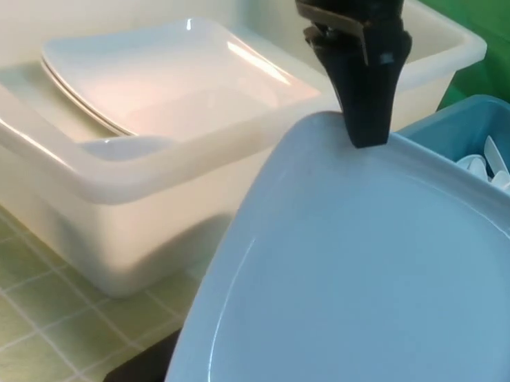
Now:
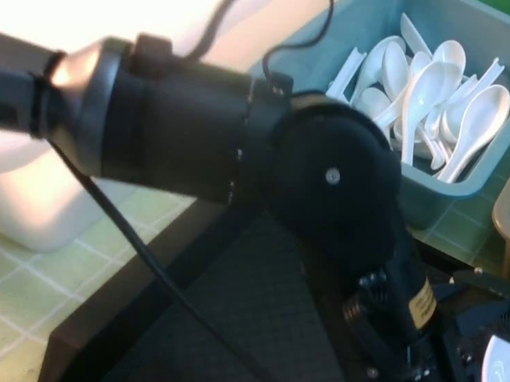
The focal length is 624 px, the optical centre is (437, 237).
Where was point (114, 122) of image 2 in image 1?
moved
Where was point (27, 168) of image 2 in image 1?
[125, 207]
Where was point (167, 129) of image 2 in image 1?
moved
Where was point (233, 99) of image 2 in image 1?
moved
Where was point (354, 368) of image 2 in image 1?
moved
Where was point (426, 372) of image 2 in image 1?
moved
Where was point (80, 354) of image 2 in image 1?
out of view
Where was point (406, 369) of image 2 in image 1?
moved
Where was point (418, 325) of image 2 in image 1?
moved
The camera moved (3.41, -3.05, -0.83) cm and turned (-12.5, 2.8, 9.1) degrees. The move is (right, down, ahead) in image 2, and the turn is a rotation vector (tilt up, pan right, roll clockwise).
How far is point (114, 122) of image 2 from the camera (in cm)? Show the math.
Match in image 1: it moved, so can't triangulate
Depth ≈ 24.4 cm
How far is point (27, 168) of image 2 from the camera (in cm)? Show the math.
Match in image 1: (125, 207)
Lens distortion: small
With the camera's turn undone = (125, 207) rotated by (12.5, -2.8, -9.1) degrees = (65, 121)
Shift in y = 121 - 168 = -47 px
Pixels from centre = 121 - 237 = -116 px
Depth = (focal length * move down - pixels from centre * move ahead) / shift = (624 * (-3.05) - (-116) * (-0.83)) / (-47) = (-1903.2 - 96.28) / (-47) = -1999.48 / (-47) = 42.5 cm
